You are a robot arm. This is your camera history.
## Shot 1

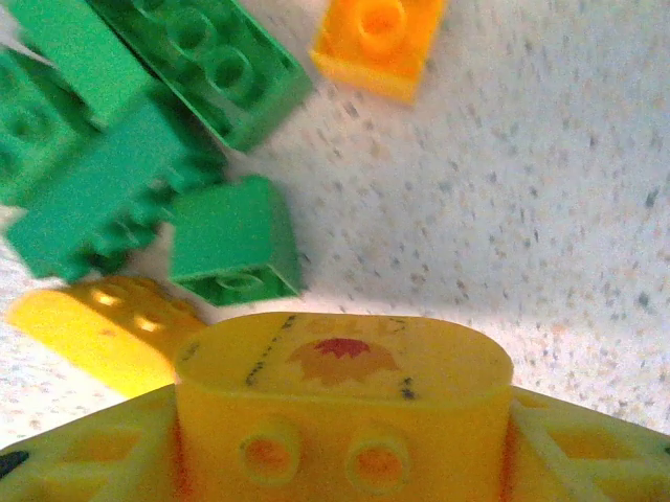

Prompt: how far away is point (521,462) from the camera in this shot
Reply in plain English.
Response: Estimated at 62 mm.

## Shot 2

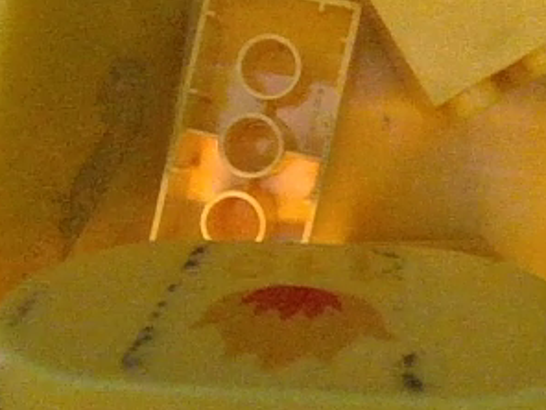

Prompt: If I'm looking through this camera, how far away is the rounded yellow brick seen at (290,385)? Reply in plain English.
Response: 63 mm from the camera.

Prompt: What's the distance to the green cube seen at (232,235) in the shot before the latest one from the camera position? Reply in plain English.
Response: Its depth is about 117 mm.

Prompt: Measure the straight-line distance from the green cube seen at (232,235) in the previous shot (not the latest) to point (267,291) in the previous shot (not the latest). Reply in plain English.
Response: approx 28 mm

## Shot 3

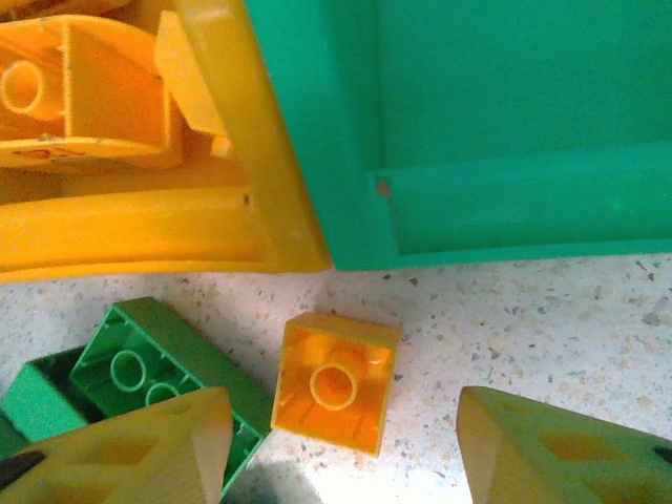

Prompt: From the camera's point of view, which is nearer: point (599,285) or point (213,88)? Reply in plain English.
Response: Closer: point (213,88)

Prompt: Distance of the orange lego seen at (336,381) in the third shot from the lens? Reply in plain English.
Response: The orange lego seen at (336,381) in the third shot sits about 117 mm away.

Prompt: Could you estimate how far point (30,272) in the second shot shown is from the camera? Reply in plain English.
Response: The depth is 112 mm.

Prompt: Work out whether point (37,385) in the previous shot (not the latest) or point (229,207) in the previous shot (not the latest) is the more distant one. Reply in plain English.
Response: That's point (229,207) in the previous shot (not the latest).

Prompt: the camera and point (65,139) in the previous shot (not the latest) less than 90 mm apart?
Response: no

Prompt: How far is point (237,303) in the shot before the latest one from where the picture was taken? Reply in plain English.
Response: Estimated at 82 mm.

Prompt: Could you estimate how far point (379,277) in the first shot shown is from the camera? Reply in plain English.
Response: Looks like 140 mm.

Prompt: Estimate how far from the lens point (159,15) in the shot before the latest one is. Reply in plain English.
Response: Roughly 146 mm from the viewpoint.

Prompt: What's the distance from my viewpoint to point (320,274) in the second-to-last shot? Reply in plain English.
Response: The depth is 95 mm.

